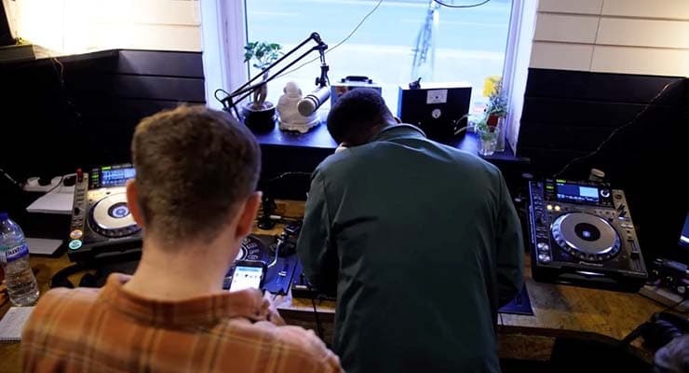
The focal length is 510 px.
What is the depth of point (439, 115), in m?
1.985
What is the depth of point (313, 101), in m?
1.767
